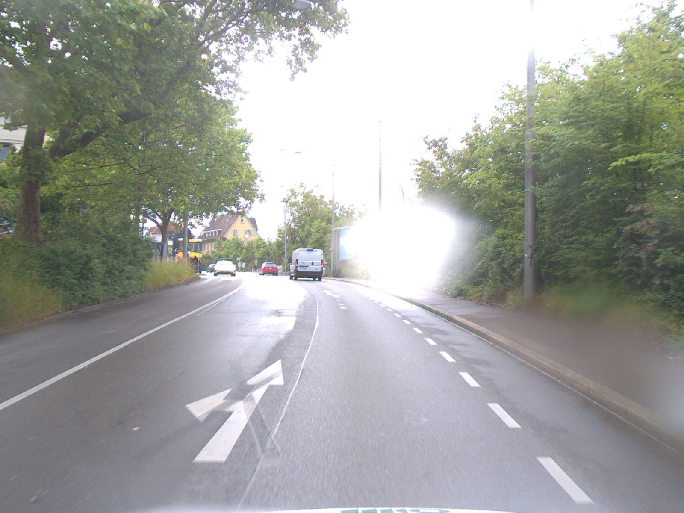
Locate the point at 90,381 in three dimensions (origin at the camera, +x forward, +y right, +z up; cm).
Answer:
(837, -302, -143)

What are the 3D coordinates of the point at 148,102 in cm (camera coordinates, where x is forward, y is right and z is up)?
(2231, -622, 471)

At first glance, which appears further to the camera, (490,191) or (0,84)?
(490,191)

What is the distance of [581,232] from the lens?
15.5m

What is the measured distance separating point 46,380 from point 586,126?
467 inches

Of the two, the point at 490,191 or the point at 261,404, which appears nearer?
the point at 261,404

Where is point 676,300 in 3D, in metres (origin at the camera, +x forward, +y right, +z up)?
(11.32, 5.54, -0.70)

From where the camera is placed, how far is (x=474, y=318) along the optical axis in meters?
15.8

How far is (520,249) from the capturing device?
19.7 metres

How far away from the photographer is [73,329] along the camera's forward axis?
14.6 meters

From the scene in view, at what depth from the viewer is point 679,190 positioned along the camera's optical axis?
10.8m

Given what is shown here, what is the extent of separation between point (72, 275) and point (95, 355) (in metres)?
9.13

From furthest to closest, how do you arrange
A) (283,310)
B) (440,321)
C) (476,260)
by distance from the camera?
(476,260)
(283,310)
(440,321)

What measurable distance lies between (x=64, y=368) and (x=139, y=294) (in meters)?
16.2

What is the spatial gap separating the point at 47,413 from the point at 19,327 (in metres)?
9.14

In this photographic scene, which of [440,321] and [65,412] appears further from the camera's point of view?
[440,321]

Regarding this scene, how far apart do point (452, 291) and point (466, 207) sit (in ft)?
12.2

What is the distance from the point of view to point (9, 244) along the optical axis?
18.3m

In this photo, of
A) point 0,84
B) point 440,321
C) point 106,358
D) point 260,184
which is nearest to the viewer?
point 106,358

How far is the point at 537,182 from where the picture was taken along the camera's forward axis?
57.1 ft

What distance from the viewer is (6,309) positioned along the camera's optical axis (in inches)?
584

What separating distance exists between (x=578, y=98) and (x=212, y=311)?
10594mm

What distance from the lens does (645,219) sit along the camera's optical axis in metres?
12.1
